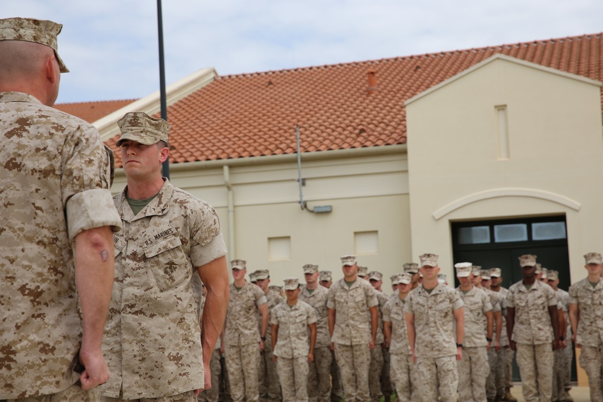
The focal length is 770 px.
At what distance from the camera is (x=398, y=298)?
42.7 feet

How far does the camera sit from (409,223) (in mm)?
17359

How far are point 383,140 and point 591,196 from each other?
15.3 ft

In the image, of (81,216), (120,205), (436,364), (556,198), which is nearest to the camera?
(81,216)

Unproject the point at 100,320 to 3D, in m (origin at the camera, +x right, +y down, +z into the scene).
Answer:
(-0.72, 0.43, 2.77)

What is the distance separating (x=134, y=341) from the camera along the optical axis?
3.95 metres

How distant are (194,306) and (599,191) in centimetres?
1328

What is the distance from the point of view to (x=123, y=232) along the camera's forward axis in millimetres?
4156

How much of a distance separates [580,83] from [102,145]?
14.7 metres

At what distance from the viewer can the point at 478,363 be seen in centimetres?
1286

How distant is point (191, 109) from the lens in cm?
2211

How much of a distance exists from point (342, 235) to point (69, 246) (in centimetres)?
1495

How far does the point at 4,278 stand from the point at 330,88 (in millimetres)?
19600

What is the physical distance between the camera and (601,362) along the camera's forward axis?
12.7 metres

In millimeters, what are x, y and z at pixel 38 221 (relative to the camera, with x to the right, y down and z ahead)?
(-956, 74, 2795)

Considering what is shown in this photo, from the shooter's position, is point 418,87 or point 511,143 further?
point 418,87

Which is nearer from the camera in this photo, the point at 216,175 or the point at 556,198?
the point at 556,198

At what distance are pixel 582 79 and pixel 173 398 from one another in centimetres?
1404

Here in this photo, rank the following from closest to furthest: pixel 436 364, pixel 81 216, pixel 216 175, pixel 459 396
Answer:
1. pixel 81 216
2. pixel 436 364
3. pixel 459 396
4. pixel 216 175

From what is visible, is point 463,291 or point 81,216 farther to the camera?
point 463,291

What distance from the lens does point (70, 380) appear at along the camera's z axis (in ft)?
8.94

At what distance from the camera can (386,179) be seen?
1767 cm

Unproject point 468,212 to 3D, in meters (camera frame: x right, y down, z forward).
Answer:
(3.61, 0.25, 16.58)
